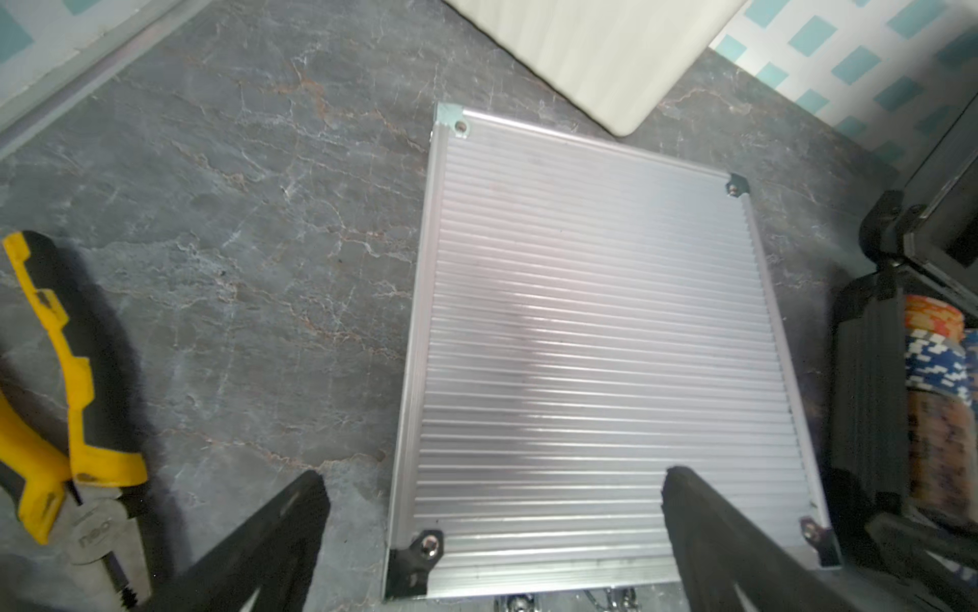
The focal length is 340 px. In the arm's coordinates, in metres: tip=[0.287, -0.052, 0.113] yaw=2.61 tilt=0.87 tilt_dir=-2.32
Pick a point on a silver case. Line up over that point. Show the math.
Silver case: pixel (582, 343)
Where the gripper would land: (467, 477)
Offset right in the image ≈ 0.053 m
Offset up in the image ≈ 0.052 m
Image right, in the arm's axes = (cos(yaw), sin(yaw)) = (cos(2.61), sin(2.61)) = (-0.862, 0.507)
Image up, in the arm's axes = (-sin(yaw), cos(yaw)) = (-0.507, -0.862)
Move = offset right × image right + offset up × image up = 0.053 × (-0.862, 0.507) + 0.052 × (-0.507, -0.862) = (-0.072, -0.018) m
Target = tip + move = (0.287, -0.052) + (-0.072, -0.018) = (0.215, -0.070) m
Length of the move = √((-0.072)² + (-0.018)²) = 0.074 m
Already lined up (within 0.02 m)? 0.074 ≥ 0.02, so no
